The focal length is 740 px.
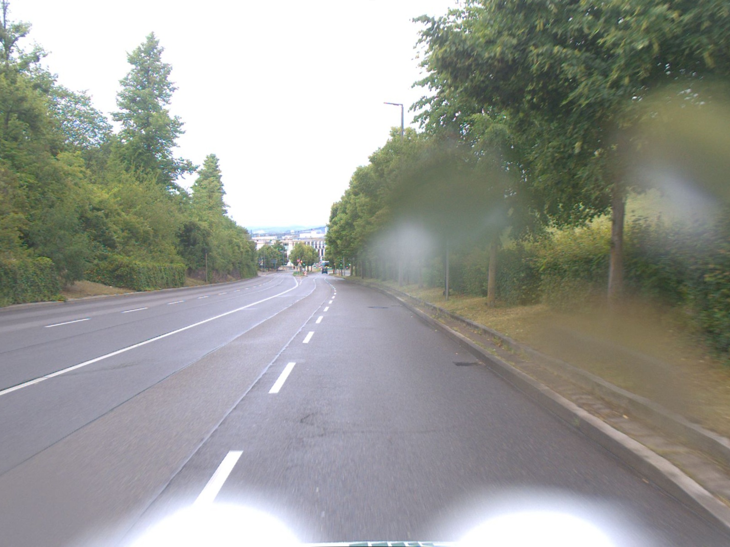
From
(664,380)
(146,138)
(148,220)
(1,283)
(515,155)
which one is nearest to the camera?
(664,380)

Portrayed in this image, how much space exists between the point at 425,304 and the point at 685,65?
19.6 metres

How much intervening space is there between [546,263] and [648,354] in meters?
6.87

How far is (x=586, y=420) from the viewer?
7.31 metres

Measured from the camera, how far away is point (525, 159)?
2010cm

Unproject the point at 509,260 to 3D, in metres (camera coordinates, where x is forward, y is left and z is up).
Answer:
(20.50, -4.04, 0.35)

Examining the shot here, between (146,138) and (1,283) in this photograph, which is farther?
(146,138)

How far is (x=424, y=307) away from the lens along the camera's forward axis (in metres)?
25.8

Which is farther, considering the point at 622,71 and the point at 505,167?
the point at 505,167

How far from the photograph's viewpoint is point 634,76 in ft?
28.2

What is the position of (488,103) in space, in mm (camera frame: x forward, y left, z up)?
(11166, -1873, 2458)

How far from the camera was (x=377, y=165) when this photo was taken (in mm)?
48203

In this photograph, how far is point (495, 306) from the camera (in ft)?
66.3

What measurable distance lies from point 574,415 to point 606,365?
1.91 metres

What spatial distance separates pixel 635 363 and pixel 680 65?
11.3 ft

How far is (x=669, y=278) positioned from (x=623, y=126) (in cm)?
311

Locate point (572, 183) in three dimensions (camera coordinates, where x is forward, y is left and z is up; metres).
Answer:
(12.53, -3.54, 1.46)

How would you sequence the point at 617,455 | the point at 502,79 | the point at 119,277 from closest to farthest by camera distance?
1. the point at 617,455
2. the point at 502,79
3. the point at 119,277

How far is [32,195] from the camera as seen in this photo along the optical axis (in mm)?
31953

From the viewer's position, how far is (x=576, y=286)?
14.8 metres

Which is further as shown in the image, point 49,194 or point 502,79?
point 49,194

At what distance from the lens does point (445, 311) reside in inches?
881

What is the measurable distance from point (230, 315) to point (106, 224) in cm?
1924
